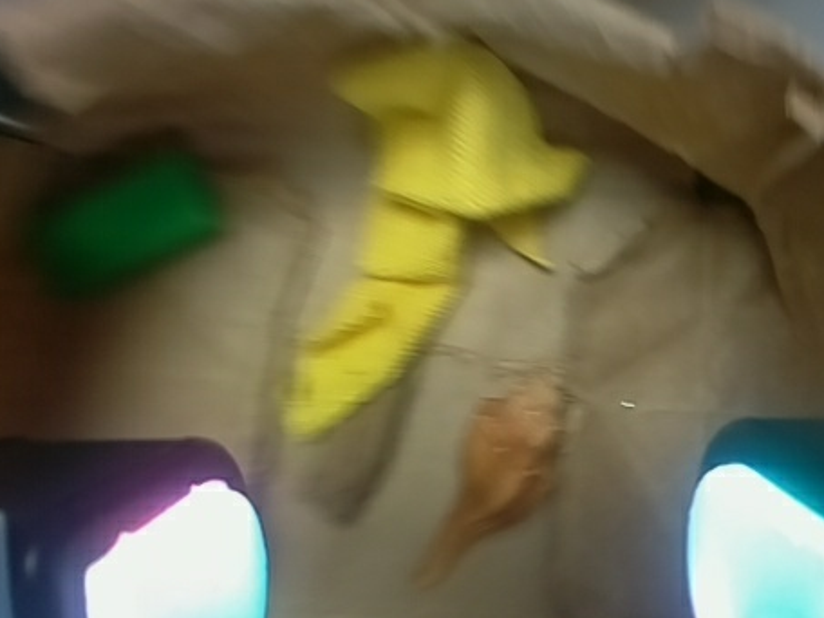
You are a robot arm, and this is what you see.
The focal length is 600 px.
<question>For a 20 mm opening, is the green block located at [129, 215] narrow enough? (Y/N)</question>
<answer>N</answer>
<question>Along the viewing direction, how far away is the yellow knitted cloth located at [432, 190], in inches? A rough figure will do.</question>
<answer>Roughly 7 in from the viewpoint.</answer>
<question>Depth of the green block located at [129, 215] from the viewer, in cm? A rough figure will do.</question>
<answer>The depth is 20 cm.</answer>
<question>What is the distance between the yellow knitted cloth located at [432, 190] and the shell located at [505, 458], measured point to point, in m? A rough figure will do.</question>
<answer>~0.09 m</answer>
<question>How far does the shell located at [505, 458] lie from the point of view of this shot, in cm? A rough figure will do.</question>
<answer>I'd say 19 cm.</answer>
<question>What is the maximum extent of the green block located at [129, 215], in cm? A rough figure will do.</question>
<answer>I make the green block located at [129, 215] about 7 cm.</answer>
